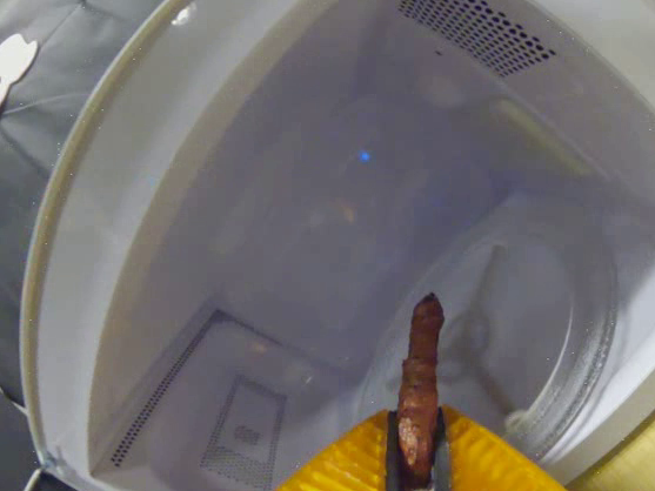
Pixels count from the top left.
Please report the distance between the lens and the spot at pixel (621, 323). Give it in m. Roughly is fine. 0.14m
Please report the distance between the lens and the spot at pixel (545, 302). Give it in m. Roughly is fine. 0.20m
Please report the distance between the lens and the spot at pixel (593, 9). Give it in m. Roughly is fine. 0.07m
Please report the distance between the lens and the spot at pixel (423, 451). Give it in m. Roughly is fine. 0.10m
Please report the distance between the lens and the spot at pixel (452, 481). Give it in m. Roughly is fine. 0.08m
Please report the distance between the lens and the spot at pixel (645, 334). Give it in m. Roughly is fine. 0.12m
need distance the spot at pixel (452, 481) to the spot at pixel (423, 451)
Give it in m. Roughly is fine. 0.02m
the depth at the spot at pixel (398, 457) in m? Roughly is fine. 0.10m
